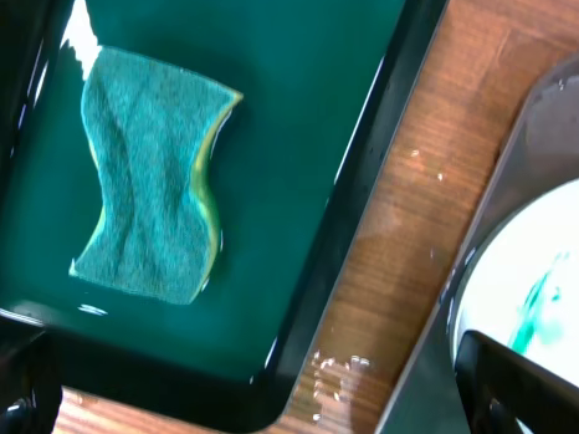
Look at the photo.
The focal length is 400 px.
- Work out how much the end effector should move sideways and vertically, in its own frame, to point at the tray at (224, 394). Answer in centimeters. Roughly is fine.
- 2 cm left / 13 cm down
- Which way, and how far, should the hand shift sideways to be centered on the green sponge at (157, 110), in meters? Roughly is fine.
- 0.05 m left
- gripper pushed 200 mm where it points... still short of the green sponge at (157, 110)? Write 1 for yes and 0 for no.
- 0
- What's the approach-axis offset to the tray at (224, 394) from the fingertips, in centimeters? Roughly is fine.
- 9 cm
